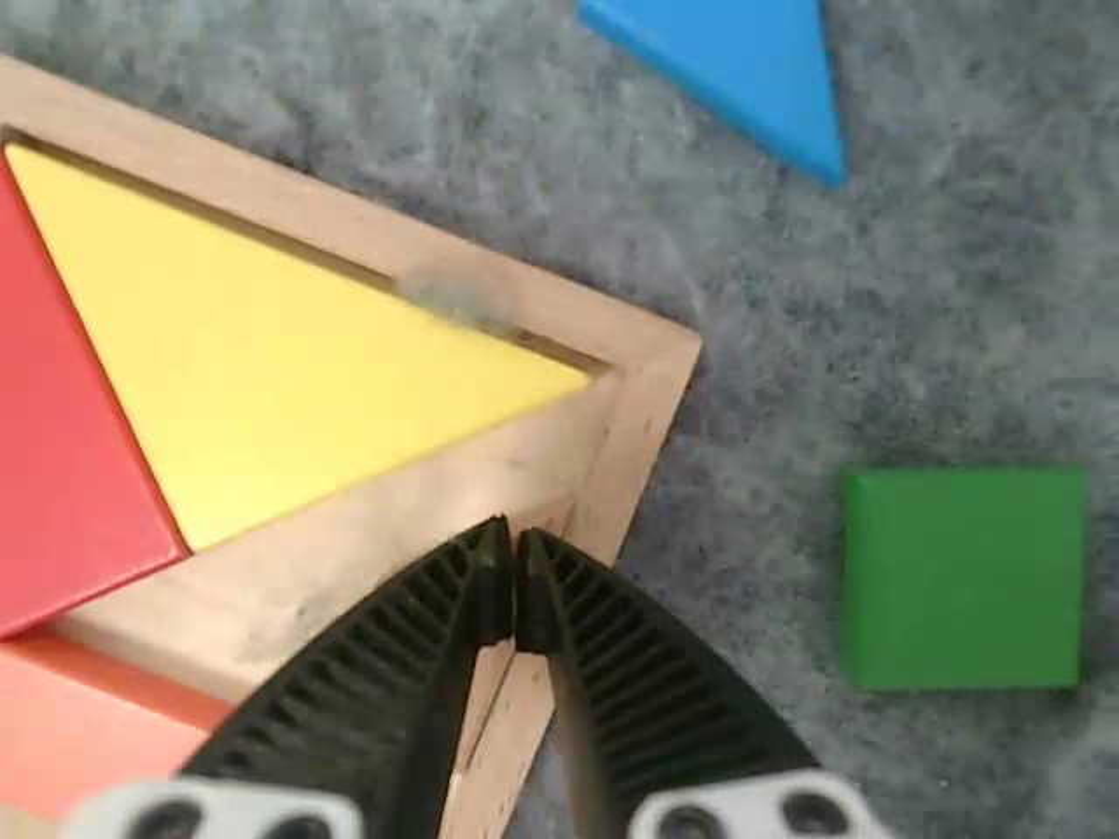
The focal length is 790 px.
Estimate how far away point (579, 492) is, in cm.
13.0
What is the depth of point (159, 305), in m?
0.124
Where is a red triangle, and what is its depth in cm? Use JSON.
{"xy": [88, 525], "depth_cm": 12.7}
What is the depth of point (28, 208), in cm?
12.2
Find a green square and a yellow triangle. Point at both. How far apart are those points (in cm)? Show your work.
Green square: pixel (966, 558), depth ≈ 12.2 cm
Yellow triangle: pixel (273, 380), depth ≈ 12.5 cm
Offset across the image ≈ 11.1 cm
Depth offset = 12.5 - 12.2 = 0.3 cm
Distance = √(offset across the image² + depth offset²) = √(11.1² + 0.3²) = 11.1 cm
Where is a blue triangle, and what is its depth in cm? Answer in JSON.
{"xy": [747, 56], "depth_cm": 11.7}
